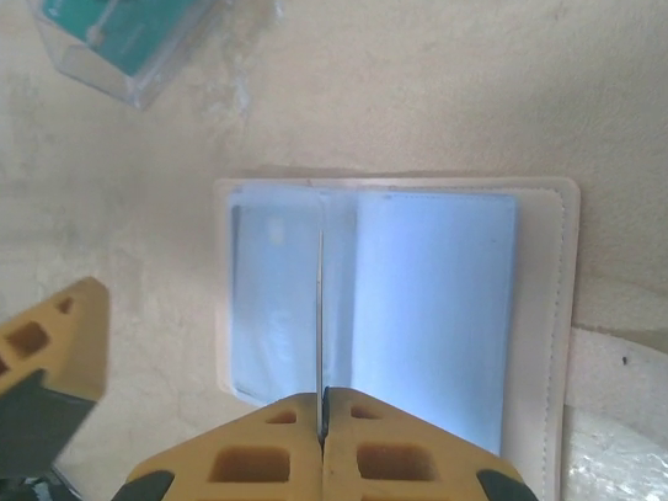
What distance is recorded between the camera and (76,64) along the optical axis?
0.265 metres

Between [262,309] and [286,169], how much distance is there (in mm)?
63

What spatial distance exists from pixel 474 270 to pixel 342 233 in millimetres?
53

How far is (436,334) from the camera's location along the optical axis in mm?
161

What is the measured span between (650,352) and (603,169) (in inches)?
1.90

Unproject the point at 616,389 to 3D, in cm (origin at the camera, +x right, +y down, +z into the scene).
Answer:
(7.5, 3.7, 13.0)

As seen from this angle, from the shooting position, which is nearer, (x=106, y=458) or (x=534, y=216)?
(x=534, y=216)

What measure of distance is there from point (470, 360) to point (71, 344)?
123 mm

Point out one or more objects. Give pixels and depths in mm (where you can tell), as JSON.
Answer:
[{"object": "card holder", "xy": [541, 316], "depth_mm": 141}, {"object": "thin card", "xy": [319, 316]}]

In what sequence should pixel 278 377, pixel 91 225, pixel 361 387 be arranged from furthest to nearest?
pixel 91 225 > pixel 278 377 > pixel 361 387

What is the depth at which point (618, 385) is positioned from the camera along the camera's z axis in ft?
0.424

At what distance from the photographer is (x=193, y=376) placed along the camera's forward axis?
0.892ft

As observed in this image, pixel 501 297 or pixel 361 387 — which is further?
pixel 361 387

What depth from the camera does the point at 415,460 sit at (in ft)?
0.240

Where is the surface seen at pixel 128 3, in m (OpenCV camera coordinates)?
(-0.104, -0.125, 0.237)

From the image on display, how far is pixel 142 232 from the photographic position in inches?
11.88

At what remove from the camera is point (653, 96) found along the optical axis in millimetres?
119

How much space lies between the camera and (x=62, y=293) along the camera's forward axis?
154mm
